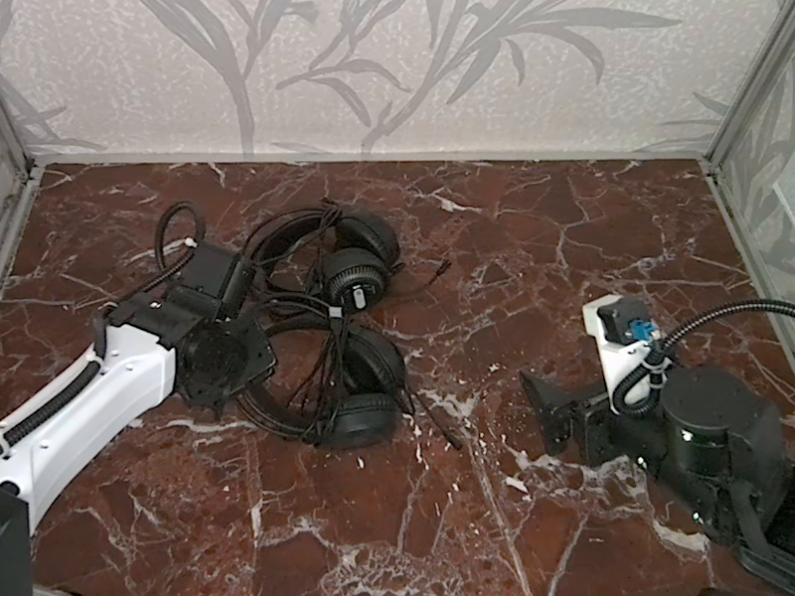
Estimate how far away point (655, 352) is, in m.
0.564
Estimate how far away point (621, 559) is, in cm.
83.3
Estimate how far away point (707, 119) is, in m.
1.226
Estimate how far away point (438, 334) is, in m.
1.025
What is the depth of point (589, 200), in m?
1.187
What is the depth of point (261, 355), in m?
0.781
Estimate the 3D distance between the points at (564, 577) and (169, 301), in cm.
54.4
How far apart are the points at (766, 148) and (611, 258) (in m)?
0.322
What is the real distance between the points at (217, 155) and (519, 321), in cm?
58.4
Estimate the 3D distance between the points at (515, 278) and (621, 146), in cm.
37.3
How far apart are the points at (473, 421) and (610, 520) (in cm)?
19.2
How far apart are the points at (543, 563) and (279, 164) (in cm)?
71.5
